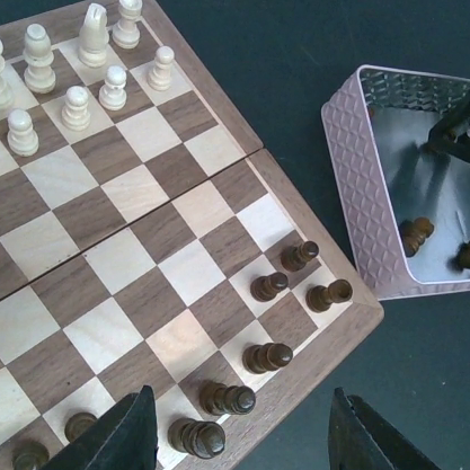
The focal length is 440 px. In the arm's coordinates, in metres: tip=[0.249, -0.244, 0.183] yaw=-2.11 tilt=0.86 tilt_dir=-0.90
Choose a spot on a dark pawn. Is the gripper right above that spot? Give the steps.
Dark pawn: pixel (201, 439)
Spot straight below the gripper: (138, 418)
Offset right in the picture ≈ 0.020 m
Offset up in the picture ≈ -0.008 m
Picture right, in the arm's axes = (cos(yaw), sin(yaw)) = (cos(-2.11), sin(-2.11)) = (-0.513, -0.858)
Picture up, in the arm's axes = (-sin(yaw), cos(yaw)) = (0.858, -0.513)
Move = offset right × picture right + offset up × picture up = 0.020 × (-0.513, -0.858) + (-0.008) × (0.858, -0.513) = (-0.017, -0.013) m
New position = tip + move = (0.249, -0.244) + (-0.017, -0.013) = (0.232, -0.257) m
Distance to move = √((-0.017)² + (-0.013)²) = 0.021 m
Lined up (within 0.02 m)? 0.021 ≥ 0.02, so no
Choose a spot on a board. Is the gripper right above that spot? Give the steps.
Board: pixel (151, 306)
Spot straight below the gripper: (138, 418)
Offset right in the picture ≈ 0.003 m
Offset up in the picture ≈ 0.060 m
Picture right, in the arm's axes = (cos(yaw), sin(yaw)) = (cos(-2.11), sin(-2.11)) = (-0.513, -0.858)
Picture up, in the arm's axes = (-sin(yaw), cos(yaw)) = (0.858, -0.513)
Move = offset right × picture right + offset up × picture up = 0.003 × (-0.513, -0.858) + 0.060 × (0.858, -0.513) = (0.050, -0.033) m
New position = tip + move = (0.249, -0.244) + (0.050, -0.033) = (0.299, -0.277) m
Distance to move = √(0.050² + (-0.033)²) = 0.060 m
Lined up (within 0.02 m)? 0.060 ≥ 0.02, so no
